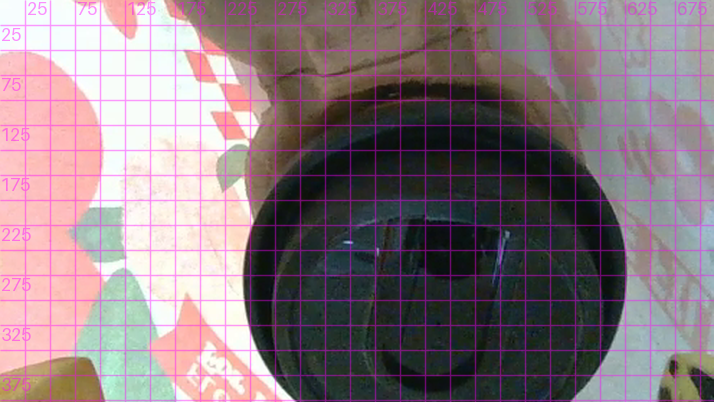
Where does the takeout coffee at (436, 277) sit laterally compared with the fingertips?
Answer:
0.012 m to the right
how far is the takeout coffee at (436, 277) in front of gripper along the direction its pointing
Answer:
0.028 m
